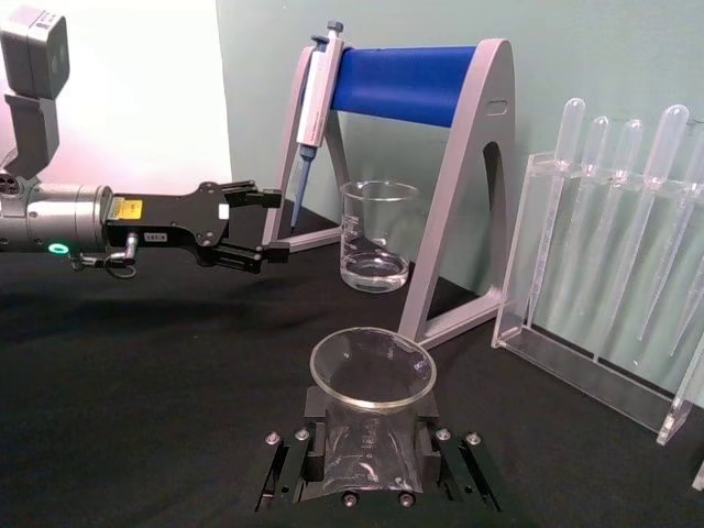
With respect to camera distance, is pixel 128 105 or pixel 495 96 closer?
pixel 495 96

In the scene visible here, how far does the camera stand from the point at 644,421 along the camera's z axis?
1.085ft

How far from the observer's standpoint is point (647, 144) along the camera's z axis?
298mm

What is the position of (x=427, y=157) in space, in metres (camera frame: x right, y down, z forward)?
(0.099, -0.135, 0.548)

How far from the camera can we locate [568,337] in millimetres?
435

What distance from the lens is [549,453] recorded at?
30.7 cm

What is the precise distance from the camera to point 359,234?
48.8 cm

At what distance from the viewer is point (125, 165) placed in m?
0.935

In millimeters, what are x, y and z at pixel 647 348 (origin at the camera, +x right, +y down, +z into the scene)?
(262, 74, 376)

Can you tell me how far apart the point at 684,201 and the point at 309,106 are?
365mm

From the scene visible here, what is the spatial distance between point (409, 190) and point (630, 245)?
0.787 feet

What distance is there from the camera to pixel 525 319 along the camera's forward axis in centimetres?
44.0

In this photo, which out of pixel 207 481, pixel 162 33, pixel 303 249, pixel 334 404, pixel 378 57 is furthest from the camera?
pixel 162 33

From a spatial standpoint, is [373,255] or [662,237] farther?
[373,255]

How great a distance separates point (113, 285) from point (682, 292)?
1.889 ft

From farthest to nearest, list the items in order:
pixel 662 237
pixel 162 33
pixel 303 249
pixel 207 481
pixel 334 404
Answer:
pixel 162 33
pixel 303 249
pixel 662 237
pixel 207 481
pixel 334 404

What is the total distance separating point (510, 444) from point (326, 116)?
0.378 m

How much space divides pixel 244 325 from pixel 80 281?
23.5 centimetres

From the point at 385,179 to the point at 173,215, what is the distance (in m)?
0.341

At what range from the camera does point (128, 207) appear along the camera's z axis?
358 millimetres

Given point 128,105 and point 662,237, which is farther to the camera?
point 128,105

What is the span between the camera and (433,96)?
0.385m

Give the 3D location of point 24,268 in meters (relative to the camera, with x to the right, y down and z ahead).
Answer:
(-0.417, 0.006, 0.551)
